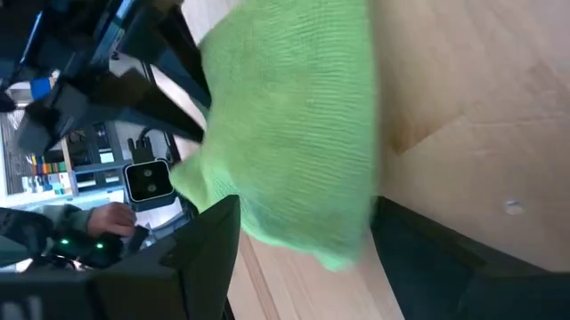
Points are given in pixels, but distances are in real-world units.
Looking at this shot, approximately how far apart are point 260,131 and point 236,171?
0.023 meters

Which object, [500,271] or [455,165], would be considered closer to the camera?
[500,271]

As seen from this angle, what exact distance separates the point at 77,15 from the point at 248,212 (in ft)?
0.427

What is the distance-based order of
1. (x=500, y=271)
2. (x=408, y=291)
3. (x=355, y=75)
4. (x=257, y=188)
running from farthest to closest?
1. (x=257, y=188)
2. (x=355, y=75)
3. (x=408, y=291)
4. (x=500, y=271)

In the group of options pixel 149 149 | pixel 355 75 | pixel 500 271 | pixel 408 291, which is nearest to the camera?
pixel 500 271

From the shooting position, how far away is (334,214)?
11.0cm

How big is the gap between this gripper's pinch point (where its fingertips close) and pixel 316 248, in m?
0.019

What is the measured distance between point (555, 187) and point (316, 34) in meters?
0.087

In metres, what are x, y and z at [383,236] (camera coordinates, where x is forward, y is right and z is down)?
(0.095, 0.033, 0.025)

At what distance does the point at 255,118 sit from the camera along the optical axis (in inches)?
5.41

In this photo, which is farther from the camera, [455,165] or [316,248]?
[316,248]

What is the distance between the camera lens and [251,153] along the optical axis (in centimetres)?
13.6

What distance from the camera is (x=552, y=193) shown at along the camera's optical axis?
69 millimetres

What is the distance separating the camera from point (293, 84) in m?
0.122

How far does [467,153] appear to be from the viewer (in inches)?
3.21

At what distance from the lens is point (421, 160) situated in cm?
9.2

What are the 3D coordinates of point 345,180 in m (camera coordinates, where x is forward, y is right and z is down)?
(0.107, 0.023, 0.008)

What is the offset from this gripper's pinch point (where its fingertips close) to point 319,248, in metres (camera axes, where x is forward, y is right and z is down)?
(0.006, 0.004, 0.017)

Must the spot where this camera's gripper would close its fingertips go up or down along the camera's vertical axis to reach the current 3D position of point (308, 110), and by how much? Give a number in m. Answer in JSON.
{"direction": "up", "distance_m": 0.038}

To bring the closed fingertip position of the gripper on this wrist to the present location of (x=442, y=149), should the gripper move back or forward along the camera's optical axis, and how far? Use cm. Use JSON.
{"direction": "back", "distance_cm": 2.2}

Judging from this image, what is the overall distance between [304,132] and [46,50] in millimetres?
146

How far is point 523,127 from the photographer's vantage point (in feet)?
0.232

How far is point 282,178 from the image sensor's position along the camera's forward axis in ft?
0.404

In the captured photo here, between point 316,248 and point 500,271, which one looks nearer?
point 500,271

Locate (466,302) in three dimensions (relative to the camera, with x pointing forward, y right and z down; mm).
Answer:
(60, 39, 30)

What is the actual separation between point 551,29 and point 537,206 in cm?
4.1
